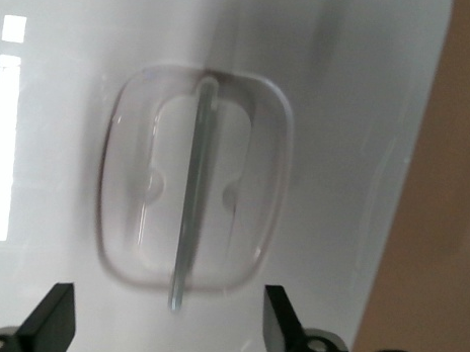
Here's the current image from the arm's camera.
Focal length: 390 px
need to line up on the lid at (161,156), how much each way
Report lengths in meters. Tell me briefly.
Translate 0.009 m to the left and 0.054 m up.

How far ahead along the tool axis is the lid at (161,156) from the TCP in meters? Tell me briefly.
Roughly 0.066 m ahead of the tips.

